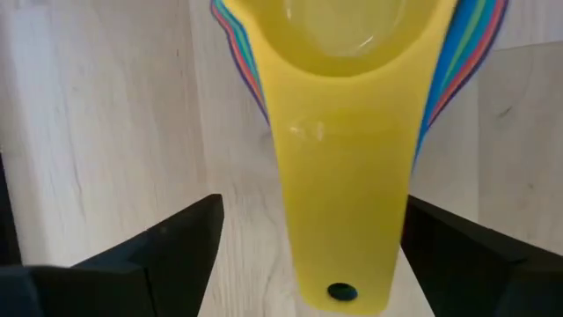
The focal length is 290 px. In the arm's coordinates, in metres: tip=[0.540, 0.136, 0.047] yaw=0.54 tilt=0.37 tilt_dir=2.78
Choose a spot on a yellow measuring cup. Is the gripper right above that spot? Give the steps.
Yellow measuring cup: pixel (318, 87)
Going straight down, the gripper lands at: (310, 210)
Offset right in the image ≈ 0.010 m
Offset up in the image ≈ 0.037 m
Image right, in the arm's axes = (cos(yaw), sin(yaw)) = (cos(0.54), sin(0.54)) = (0.858, 0.514)
Image up, in the arm's axes = (-sin(yaw), cos(yaw)) = (-0.514, 0.858)
Move = offset right · image right + offset up · image up = 0.010 · (0.858, 0.514) + 0.037 · (-0.514, 0.858) = (-0.010, 0.037) m
Goal = tip + move = (0.540, 0.136) + (-0.010, 0.037) = (0.530, 0.173) m
Distance to move = √((-0.010)² + 0.037²) = 0.038 m
Lined up (within 0.02 m)? 0.038 ≥ 0.02, so no
